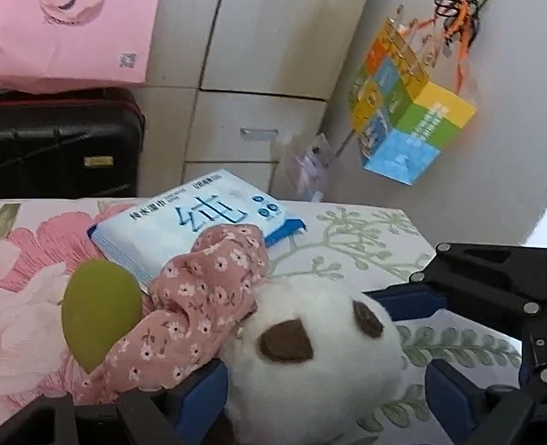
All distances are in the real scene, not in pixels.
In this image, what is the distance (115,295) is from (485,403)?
0.509 ft

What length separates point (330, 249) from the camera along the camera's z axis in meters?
0.312

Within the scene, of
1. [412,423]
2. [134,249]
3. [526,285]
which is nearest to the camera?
[526,285]

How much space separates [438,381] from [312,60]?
971 millimetres

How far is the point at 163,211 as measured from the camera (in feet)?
0.885

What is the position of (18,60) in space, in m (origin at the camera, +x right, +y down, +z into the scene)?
(-0.420, -0.271, 0.587)

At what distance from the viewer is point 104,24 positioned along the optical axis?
0.631 m

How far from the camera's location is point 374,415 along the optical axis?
0.199 m

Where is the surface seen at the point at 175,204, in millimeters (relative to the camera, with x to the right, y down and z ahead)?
(-64, -12, 277)

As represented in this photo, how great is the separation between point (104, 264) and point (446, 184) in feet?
2.138

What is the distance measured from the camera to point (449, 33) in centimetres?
64.1

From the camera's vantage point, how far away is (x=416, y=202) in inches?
31.05

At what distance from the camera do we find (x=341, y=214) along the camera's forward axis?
35.9 cm

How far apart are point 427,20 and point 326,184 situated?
49.4cm

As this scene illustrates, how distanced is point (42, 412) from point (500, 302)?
179mm

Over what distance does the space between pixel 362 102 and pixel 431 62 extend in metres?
0.194

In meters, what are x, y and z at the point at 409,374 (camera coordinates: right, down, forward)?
(0.077, 0.086, 0.228)

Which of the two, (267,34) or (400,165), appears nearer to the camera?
(400,165)

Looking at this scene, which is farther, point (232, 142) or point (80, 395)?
point (232, 142)

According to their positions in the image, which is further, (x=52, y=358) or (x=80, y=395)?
(x=52, y=358)

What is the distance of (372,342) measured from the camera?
0.518ft

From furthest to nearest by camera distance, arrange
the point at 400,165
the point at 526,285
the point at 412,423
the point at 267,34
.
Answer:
the point at 267,34 > the point at 400,165 > the point at 412,423 > the point at 526,285

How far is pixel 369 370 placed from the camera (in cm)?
15.4
